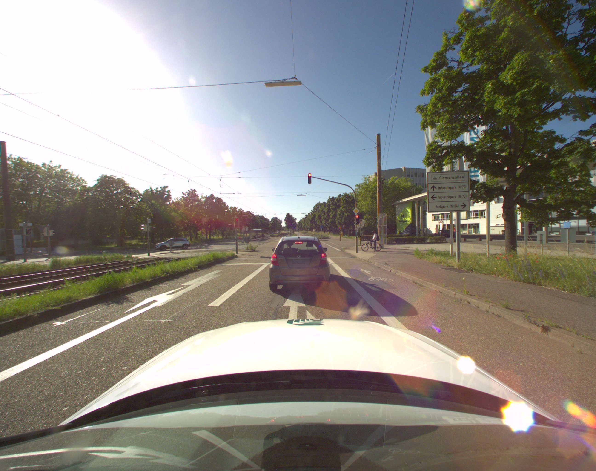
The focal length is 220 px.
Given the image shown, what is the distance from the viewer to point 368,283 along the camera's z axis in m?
6.91

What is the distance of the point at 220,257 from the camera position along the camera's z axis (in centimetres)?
1375

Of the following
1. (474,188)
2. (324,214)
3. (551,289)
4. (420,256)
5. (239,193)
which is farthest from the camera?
(324,214)

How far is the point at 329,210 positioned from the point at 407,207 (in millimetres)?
30647

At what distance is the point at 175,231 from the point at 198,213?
23.2ft

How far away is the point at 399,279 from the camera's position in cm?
761

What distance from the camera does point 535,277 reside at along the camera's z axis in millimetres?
6361

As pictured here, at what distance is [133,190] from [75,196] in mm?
11925

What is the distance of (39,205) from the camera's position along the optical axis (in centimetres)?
4095

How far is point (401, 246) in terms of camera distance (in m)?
25.1

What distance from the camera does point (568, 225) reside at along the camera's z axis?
1502 centimetres

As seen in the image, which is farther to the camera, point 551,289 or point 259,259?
point 259,259

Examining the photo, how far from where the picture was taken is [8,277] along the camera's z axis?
961 centimetres

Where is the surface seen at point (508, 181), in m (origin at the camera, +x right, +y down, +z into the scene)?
(9.43, -2.39, 10.17)

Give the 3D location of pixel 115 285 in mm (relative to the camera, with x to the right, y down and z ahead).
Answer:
(-5061, 1368, 6031)

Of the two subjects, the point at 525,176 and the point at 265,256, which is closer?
the point at 525,176

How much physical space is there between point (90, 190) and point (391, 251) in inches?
1838

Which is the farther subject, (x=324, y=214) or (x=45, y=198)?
(x=324, y=214)

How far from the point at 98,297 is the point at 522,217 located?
58.4ft

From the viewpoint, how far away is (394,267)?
9.54 metres

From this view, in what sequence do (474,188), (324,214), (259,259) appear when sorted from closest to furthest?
1. (474,188)
2. (259,259)
3. (324,214)

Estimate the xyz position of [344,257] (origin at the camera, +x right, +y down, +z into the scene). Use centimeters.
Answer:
(291, 157, 1551)

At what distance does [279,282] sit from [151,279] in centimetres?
469
